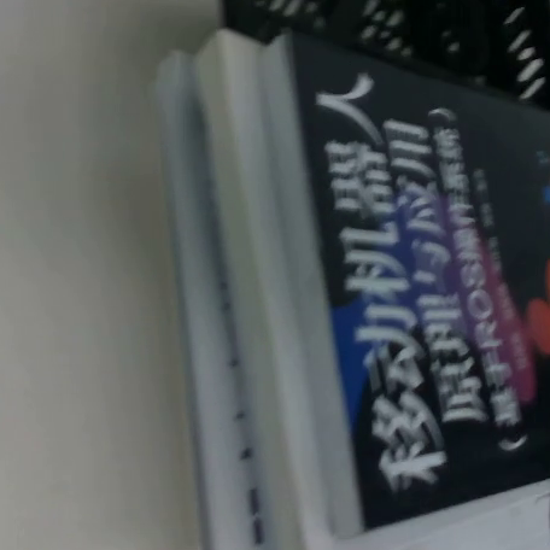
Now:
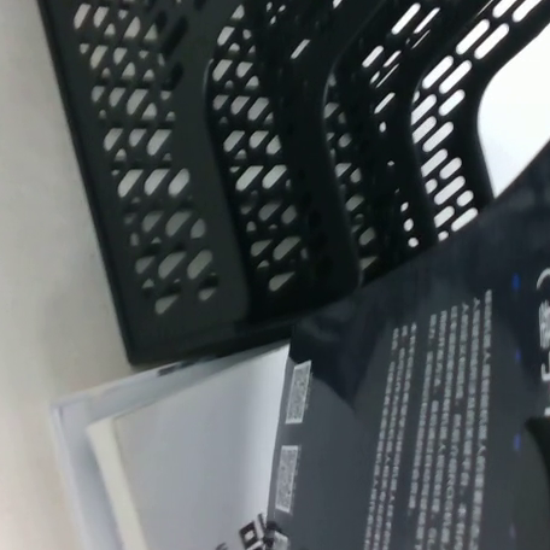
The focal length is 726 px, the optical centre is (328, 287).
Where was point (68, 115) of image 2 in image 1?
out of view
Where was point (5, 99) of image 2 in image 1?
out of view
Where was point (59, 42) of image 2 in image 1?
out of view
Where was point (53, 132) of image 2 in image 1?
out of view
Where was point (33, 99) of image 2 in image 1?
out of view
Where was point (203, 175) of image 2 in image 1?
out of view
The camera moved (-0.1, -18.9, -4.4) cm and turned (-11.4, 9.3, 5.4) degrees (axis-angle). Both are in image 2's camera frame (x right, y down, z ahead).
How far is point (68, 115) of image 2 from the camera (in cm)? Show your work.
Match in image 1: out of view, so can't triangulate
Depth by eye ≈ 40.9 cm
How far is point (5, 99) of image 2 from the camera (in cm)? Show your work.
Match in image 1: out of view, so can't triangulate
Depth by eye ≈ 40.2 cm
